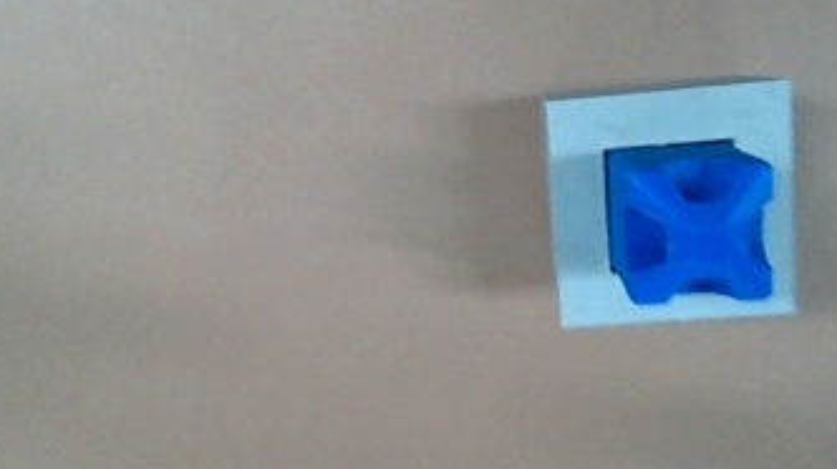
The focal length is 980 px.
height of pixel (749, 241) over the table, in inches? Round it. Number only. 4
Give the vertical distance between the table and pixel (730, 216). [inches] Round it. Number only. 4
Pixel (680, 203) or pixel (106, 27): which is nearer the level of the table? pixel (106, 27)
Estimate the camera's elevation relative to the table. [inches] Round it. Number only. 18
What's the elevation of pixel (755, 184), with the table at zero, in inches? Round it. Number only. 3
